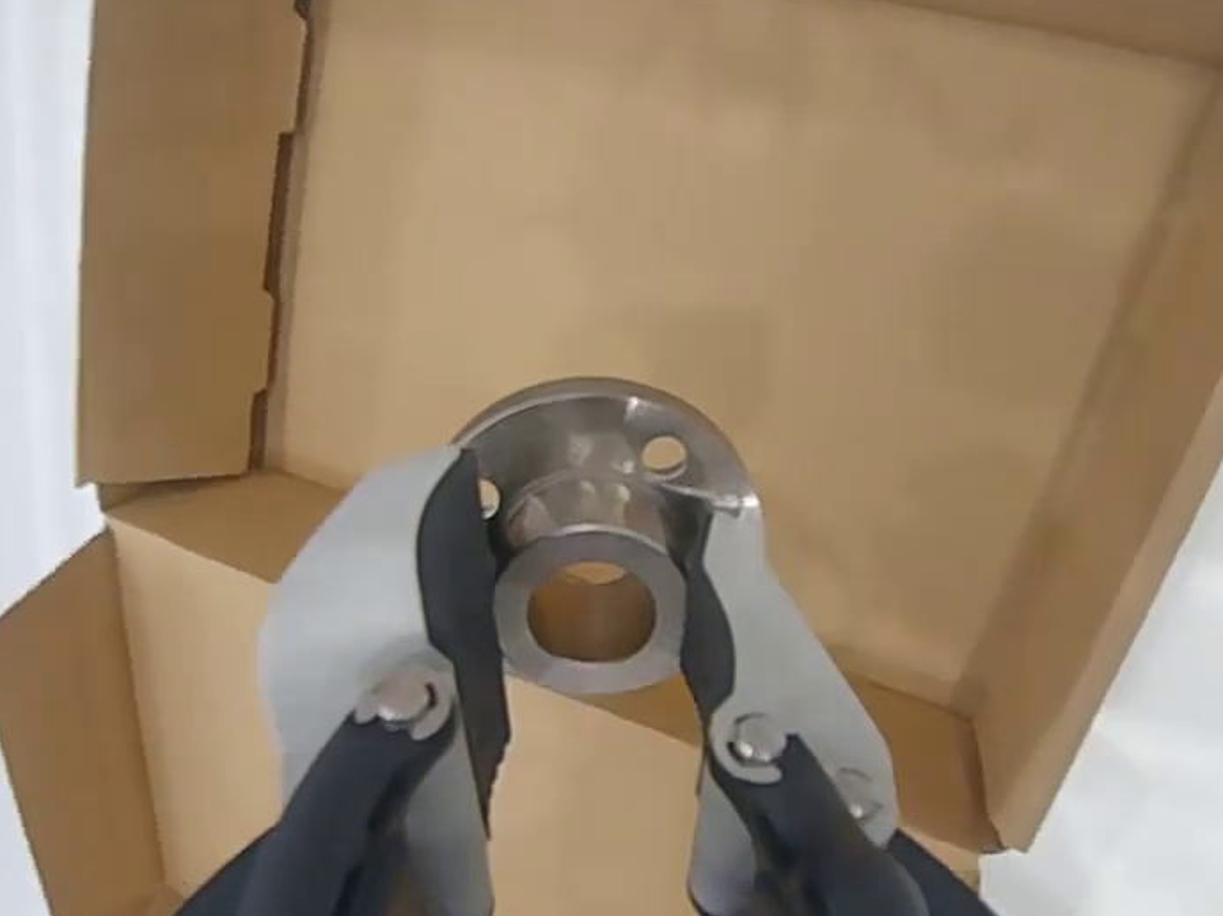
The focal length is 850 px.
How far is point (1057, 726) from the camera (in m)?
0.208
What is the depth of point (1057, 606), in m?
0.232
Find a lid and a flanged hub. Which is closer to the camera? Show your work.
Lid: at (199, 693), depth ≈ 32.3 cm
Flanged hub: at (584, 618), depth ≈ 14.1 cm
Depths: 14.1 < 32.3
Closer: flanged hub
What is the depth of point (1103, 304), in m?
0.235
